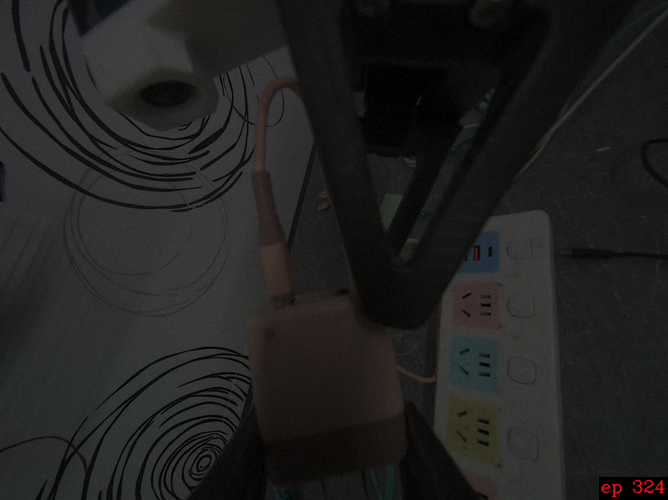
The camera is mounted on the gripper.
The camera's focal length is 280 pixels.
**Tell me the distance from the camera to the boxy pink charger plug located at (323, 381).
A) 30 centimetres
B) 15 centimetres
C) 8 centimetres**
C

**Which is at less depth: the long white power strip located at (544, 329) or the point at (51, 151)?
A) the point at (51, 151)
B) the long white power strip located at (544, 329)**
B

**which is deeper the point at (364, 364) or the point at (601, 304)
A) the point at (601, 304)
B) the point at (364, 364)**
A

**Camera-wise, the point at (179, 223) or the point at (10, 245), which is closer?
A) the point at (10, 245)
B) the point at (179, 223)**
A

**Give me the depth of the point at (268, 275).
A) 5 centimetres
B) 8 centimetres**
B

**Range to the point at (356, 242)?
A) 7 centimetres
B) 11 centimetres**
A

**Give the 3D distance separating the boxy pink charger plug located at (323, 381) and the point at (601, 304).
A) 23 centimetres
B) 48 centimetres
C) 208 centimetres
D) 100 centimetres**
A

